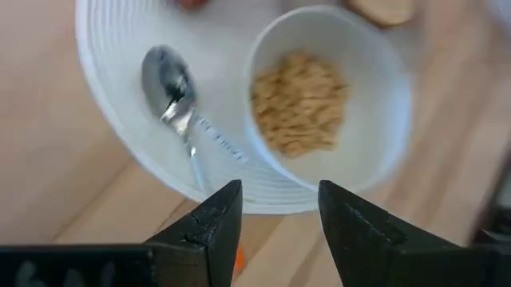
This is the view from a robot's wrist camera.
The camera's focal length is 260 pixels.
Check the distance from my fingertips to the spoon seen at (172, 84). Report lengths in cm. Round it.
~15cm

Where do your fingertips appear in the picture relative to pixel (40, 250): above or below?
above

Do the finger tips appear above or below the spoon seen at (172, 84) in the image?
below

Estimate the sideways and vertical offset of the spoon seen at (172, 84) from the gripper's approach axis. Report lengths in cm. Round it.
8cm left, 3cm up

